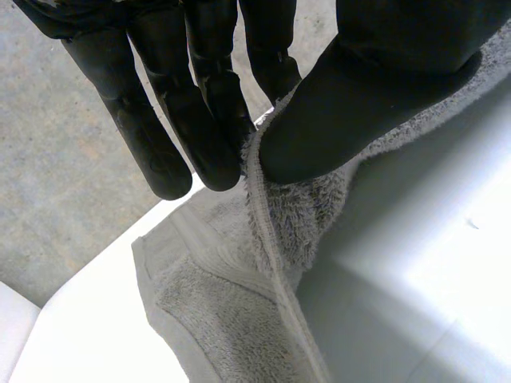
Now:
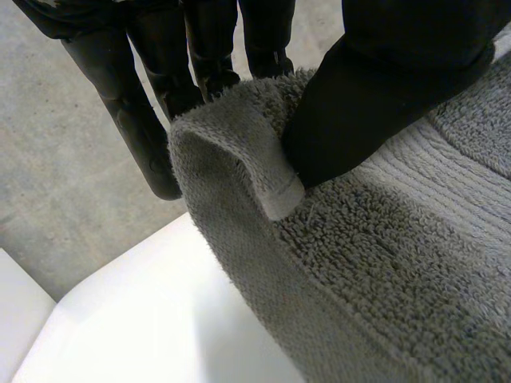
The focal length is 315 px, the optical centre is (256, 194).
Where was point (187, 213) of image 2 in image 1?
[146, 215]
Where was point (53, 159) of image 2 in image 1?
[17, 187]
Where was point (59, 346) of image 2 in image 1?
[49, 336]
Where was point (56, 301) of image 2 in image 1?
[40, 307]
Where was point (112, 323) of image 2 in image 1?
[89, 310]
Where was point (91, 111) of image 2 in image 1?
[45, 142]
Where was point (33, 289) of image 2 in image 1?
[18, 300]
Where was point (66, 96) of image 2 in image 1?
[21, 132]
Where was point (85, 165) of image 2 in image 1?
[47, 189]
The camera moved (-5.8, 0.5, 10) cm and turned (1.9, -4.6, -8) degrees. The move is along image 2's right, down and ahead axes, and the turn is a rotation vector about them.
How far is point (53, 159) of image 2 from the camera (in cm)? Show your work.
In image 1: (17, 187)
Lens distortion: small
Corrected for the turn = (17, 187) rotated by (-1.9, 4.6, 8) degrees = (57, 168)
Parallax in y = 168 - 159 = 9 px, too small to triangulate
Depth by eye ≈ 44.9 cm
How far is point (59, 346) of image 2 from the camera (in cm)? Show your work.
In image 1: (49, 336)
Lens distortion: small
Corrected for the turn = (49, 336) rotated by (-1.9, 4.6, 8) degrees = (63, 314)
Parallax in y = 314 - 346 = -32 px
Pixels from centre = 314 - 194 = 120 px
Depth = (focal length * move down - pixels from centre * move ahead) / parallax = (315 * 0.5 - 120 * 10) / (-32) = (157.5 - 1200) / (-32) = -1042.5 / (-32) = 32.6 cm
